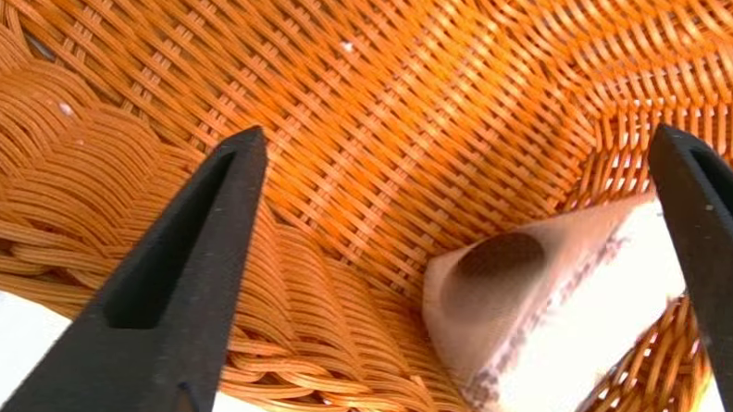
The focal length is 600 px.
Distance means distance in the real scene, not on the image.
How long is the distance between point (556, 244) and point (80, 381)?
0.17m

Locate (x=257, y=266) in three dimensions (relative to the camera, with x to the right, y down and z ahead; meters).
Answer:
(-0.029, 0.016, 0.166)

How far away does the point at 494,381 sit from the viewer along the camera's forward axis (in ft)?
0.59

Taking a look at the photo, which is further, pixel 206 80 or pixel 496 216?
pixel 496 216

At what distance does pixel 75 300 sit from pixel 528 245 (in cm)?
14.6

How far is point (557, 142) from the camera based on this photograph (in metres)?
0.26

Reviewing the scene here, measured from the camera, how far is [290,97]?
0.697 feet

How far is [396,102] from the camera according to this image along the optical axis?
229mm

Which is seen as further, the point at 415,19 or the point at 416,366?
the point at 415,19

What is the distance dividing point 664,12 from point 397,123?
0.11 m

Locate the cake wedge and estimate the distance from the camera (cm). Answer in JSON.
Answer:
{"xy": [548, 314], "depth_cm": 17.9}

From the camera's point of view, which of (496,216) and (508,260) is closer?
(508,260)

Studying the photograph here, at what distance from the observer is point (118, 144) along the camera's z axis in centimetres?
16.7

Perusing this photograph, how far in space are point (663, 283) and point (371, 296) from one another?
0.10 metres

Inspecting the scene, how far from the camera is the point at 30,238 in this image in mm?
112

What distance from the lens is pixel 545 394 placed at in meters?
0.18

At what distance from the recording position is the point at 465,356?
0.19m

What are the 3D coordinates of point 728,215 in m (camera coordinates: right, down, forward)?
(0.056, 0.002, 0.089)
